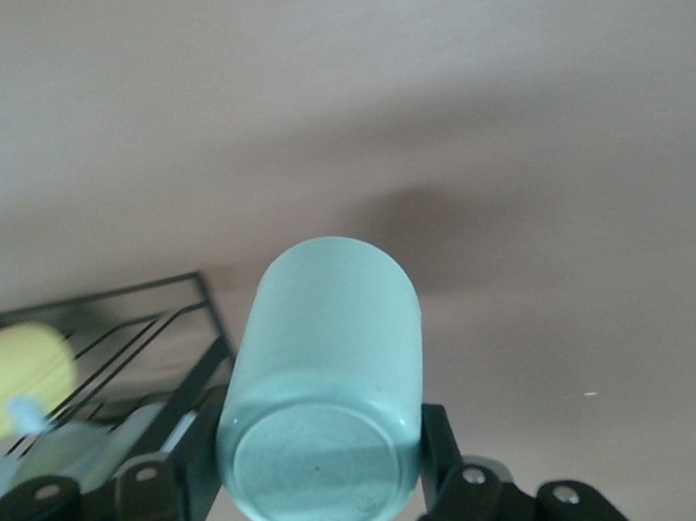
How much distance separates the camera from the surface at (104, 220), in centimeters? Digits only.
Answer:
39.5
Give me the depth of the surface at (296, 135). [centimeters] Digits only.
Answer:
34.7
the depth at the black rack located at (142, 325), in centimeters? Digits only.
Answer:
42.5
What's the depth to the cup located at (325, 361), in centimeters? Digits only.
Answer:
12.8
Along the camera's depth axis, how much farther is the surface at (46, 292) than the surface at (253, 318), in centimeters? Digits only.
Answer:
26.8
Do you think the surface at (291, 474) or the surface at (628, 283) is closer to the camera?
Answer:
surface at (291, 474)
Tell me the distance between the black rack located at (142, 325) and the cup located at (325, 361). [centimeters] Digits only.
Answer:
34.4
